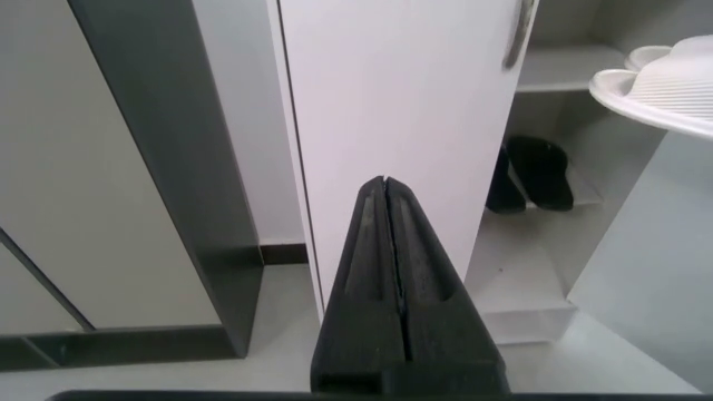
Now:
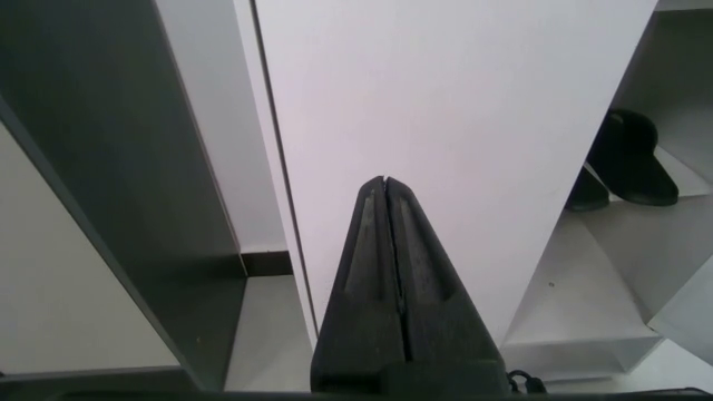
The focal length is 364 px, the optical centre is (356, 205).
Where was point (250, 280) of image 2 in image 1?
[266, 267]
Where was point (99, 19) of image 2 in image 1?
[180, 84]
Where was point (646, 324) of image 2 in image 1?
[566, 299]
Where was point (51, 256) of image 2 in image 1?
[147, 241]
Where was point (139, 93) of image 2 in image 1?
[199, 128]
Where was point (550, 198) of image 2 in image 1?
[474, 205]
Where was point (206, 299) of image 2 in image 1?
[237, 278]
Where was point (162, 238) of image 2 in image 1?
[211, 231]
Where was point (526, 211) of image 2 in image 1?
[459, 213]
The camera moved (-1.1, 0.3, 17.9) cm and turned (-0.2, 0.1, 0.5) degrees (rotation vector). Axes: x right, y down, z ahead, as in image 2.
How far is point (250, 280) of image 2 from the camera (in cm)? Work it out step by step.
Same point in image 1: (266, 267)
Lens distortion: small
Without the rotation = (266, 267) rotated by (0.2, -0.1, -0.5) degrees = (266, 267)
Shift in x = 266 - 250 = 16 px
Pixels from centre = 266 - 356 = -90 px
Depth = (focal length * move right - pixels from centre * move ahead) / shift = (364 * (-1.1) - (-90) * 17.9) / 16 = (-400.4 - (-1611)) / 16 = 1210.6 / 16 = 75.7 cm
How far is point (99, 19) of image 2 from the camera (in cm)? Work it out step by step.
Same point in image 1: (180, 84)
Lens distortion: small
Without the rotation = (180, 84) rotated by (0.2, -0.1, -0.5) degrees = (178, 84)
Shift in x = 178 - 99 = 79 px
Pixels from centre = 178 - 356 = -178 px
Depth = (focal length * move right - pixels from centre * move ahead) / shift = (364 * (-1.1) - (-178) * 17.9) / 79 = (-400.4 - (-3186.2)) / 79 = 2785.8 / 79 = 35.3 cm
